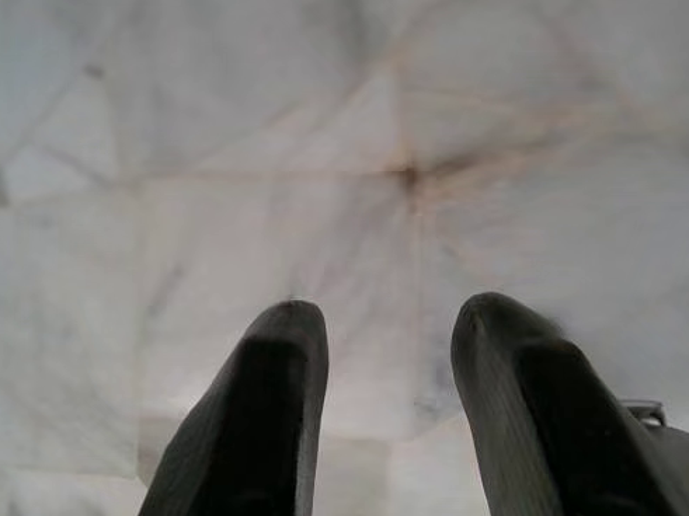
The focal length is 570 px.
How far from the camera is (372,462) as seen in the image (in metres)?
0.67

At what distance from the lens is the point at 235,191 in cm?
76.9

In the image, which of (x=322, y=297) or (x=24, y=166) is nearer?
(x=322, y=297)

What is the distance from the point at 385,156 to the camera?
2.267 feet

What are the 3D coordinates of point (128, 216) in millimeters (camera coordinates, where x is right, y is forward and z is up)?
(-303, 801, 57)

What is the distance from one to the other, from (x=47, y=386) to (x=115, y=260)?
21.3 cm

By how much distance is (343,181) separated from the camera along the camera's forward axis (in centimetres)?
71.0

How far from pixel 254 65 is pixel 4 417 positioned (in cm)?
62.8

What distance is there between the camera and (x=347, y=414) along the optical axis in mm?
681

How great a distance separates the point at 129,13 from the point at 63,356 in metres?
0.50

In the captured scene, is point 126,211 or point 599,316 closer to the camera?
point 599,316

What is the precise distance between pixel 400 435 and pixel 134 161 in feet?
1.71

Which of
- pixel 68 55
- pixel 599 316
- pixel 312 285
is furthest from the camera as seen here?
pixel 68 55

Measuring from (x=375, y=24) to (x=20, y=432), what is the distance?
76.2 cm

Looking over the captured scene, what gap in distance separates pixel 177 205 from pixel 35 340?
11.56 inches

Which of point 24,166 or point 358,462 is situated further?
point 24,166

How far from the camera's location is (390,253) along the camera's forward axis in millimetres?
673

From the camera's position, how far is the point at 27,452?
816mm

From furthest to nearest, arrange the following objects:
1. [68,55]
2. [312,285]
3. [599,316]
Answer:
[68,55], [312,285], [599,316]

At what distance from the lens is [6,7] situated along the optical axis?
0.86 meters

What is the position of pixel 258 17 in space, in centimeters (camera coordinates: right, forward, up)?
(-11.7, 78.8, 32.7)

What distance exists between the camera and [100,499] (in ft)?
2.56

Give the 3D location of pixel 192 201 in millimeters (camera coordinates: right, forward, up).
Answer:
(-207, 783, 76)
